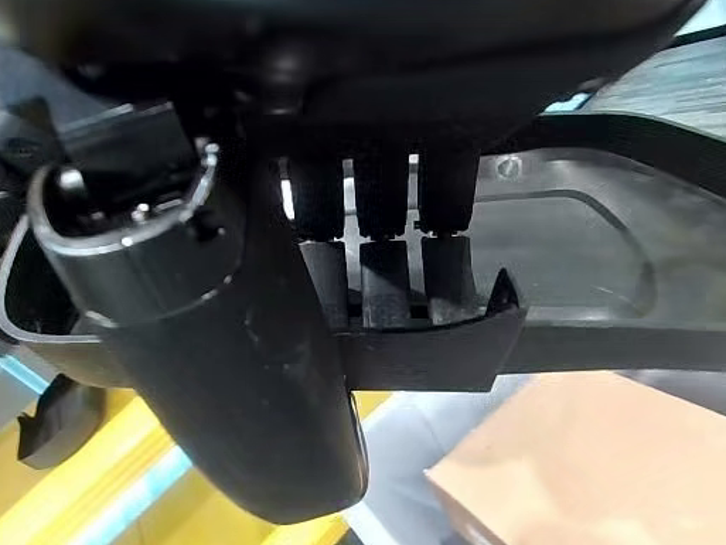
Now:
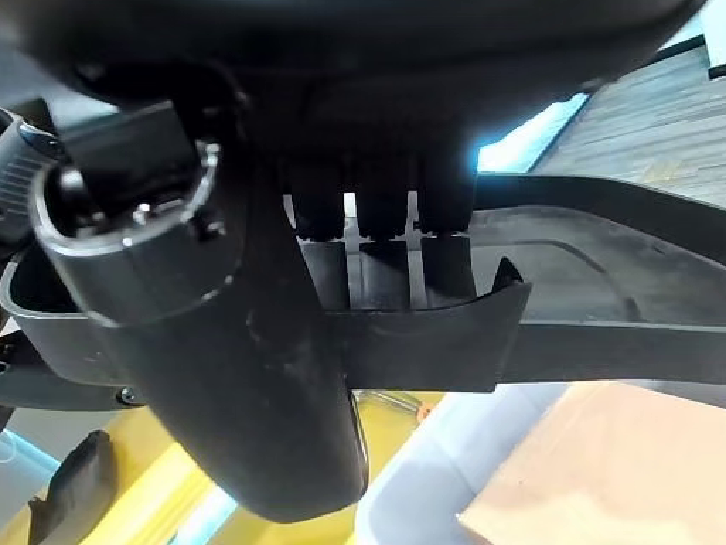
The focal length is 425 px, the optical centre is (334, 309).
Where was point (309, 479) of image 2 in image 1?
on the gripper
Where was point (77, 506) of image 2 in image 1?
[64, 426]
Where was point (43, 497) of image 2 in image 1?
[31, 414]
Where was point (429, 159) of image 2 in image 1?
on the gripper
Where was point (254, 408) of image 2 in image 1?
on the gripper
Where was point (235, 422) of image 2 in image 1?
on the gripper
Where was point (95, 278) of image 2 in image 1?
on the gripper
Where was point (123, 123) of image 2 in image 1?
on the gripper
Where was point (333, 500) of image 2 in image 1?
on the gripper
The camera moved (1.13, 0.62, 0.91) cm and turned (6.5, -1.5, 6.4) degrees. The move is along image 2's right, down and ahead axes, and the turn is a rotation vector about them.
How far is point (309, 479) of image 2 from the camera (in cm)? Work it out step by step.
Same point in image 1: it moves with the camera, so can't triangulate
Estimated depth ≈ 8.1 cm
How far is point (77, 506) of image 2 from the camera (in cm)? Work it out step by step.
Same point in image 1: (64, 426)
Lens distortion: small
With the camera's turn undone = (64, 426) rotated by (-6.5, 1.5, -6.4) degrees = (86, 507)
Parallax in x = 86 − 77 = 9 px, too small to triangulate
Estimated depth ≈ 61.5 cm
